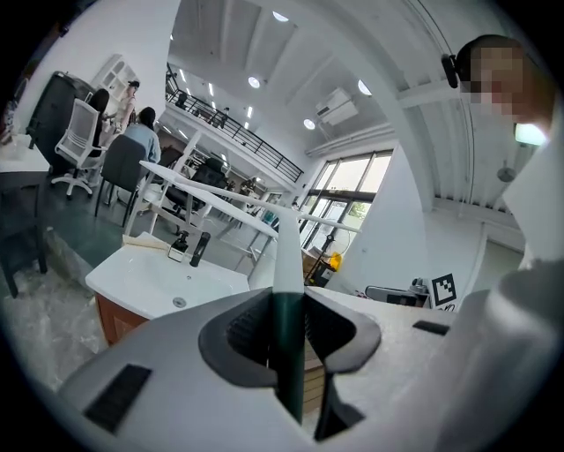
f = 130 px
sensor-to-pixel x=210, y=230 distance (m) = 2.22
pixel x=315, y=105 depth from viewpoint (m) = 4.03
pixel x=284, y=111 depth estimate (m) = 5.09
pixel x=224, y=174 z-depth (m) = 1.84
